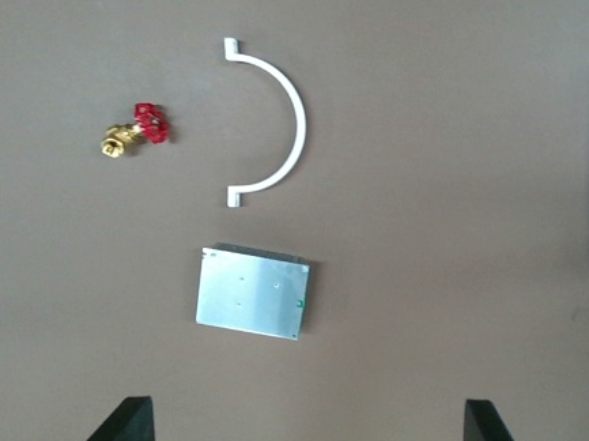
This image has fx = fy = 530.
The span of the grey metal box @ (250, 290) from edge to edge is 0.130 m.
The white curved strip @ (233, 56) and the grey metal box @ (250, 290) sit about 0.279 m from each other.
